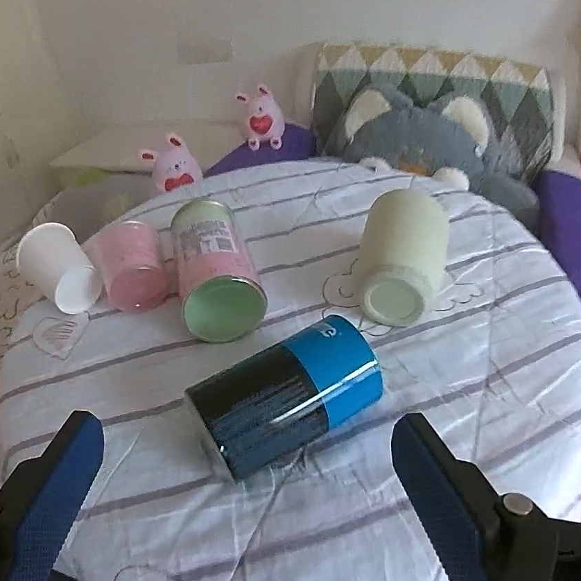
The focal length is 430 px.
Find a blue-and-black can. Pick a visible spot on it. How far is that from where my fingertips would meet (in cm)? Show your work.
Where the fingertips would meet: at (247, 424), depth ≈ 12.9 cm
Blue-and-black can: at (281, 399), depth ≈ 23.1 cm
Forward = object depth − fingertip depth = 23.1 − 12.9 = 10.2 cm
Right of the fingertips ≈ 2.0 cm
Down from the fingertips ≈ 1.4 cm
Distance = √(forward² + right² + down²) = √(10.2² + 2.0² + 1.4²) = 10.5 cm
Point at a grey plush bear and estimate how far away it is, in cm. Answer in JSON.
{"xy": [444, 142], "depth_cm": 84.9}
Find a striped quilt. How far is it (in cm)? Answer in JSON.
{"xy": [305, 568], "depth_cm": 20.0}
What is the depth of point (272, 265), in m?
0.416
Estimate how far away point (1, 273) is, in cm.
135.4
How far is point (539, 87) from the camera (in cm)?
78.3
